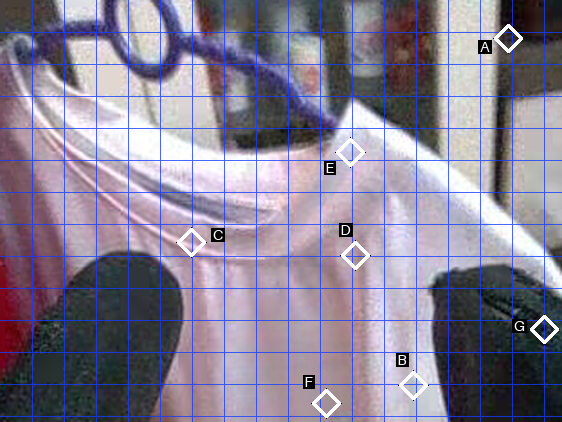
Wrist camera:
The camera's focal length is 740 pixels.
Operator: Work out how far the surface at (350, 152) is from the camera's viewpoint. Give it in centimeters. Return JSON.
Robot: {"result_cm": 24.7}
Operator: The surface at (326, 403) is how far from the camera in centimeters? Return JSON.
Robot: {"result_cm": 30.4}
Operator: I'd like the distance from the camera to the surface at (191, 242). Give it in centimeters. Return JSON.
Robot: {"result_cm": 29.0}
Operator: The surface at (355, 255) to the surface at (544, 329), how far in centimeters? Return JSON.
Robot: {"result_cm": 18.8}
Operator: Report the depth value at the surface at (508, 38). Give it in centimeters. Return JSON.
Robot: {"result_cm": 90.3}
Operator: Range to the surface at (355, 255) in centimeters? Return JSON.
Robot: {"result_cm": 26.4}
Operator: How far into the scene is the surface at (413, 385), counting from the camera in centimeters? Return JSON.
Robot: {"result_cm": 27.1}
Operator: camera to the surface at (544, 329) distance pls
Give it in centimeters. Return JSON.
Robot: {"result_cm": 7.6}
